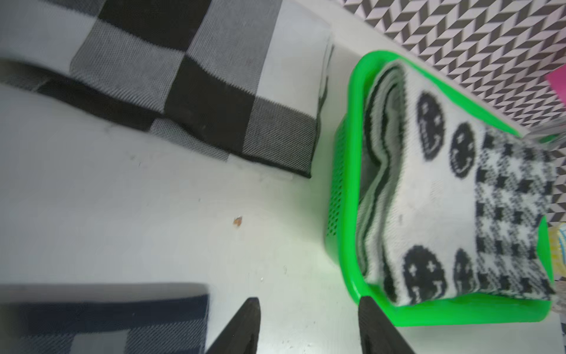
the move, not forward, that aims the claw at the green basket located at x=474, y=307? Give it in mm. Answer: 218 mm to the right / 141 mm down
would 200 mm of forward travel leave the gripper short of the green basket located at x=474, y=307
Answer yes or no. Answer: no
